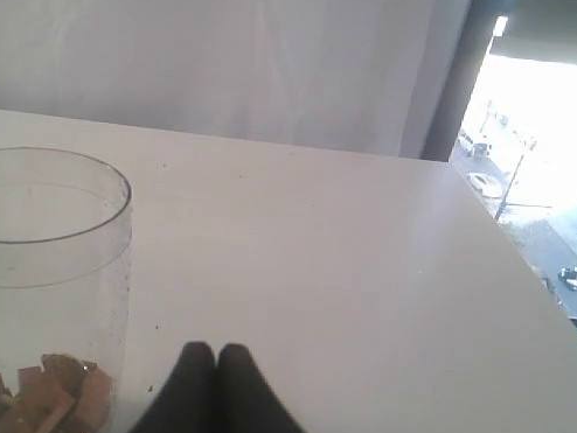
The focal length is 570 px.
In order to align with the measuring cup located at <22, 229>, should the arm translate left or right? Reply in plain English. My answer: left.
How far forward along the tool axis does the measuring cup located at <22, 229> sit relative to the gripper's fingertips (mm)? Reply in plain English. About 150 millimeters.
